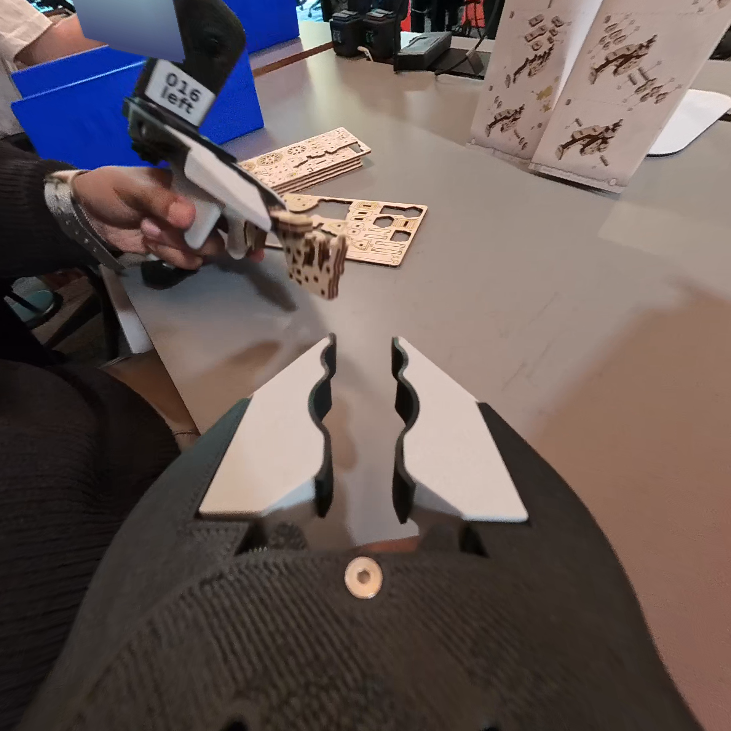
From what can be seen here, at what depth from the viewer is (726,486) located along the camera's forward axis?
0.145 m

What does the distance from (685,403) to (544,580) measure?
0.608 ft

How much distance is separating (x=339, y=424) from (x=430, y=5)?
8.832ft

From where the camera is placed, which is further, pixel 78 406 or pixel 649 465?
pixel 78 406

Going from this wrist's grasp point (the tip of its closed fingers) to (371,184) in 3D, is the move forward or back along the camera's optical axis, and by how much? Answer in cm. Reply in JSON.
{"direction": "forward", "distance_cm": 18.9}

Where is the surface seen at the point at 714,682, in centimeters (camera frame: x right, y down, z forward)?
(12.7, 11.6, 11.2)

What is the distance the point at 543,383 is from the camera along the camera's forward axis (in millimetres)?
185

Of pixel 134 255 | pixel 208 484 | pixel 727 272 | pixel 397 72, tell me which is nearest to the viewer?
pixel 208 484

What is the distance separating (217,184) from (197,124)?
131 millimetres

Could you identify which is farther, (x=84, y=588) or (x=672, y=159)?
(x=672, y=159)

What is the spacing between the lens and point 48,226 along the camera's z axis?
0.260 metres

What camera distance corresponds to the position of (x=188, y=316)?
10.20 inches

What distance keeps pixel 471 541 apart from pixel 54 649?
7.71 inches

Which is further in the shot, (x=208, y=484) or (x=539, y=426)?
(x=539, y=426)

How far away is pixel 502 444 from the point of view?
79 mm

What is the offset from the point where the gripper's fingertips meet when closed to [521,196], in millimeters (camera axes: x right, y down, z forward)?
(149, -147, 141)

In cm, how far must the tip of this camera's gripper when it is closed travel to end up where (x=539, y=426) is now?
11.1

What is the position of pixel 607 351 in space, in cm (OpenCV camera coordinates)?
(15.1, -0.9, 19.2)

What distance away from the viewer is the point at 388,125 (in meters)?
0.422

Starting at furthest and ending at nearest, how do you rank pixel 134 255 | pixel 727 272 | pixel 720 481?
pixel 134 255 → pixel 727 272 → pixel 720 481

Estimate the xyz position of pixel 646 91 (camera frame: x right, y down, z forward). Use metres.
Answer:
(0.219, -0.214, 0.239)

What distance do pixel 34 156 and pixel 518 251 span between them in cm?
41.8

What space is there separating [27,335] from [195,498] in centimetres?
49.1

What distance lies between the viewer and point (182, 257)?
0.250 metres

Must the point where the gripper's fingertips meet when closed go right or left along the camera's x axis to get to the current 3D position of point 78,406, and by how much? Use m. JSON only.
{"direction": "left", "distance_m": 0.200}

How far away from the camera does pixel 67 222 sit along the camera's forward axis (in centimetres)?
25.0

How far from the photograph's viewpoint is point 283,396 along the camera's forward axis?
3.73 inches
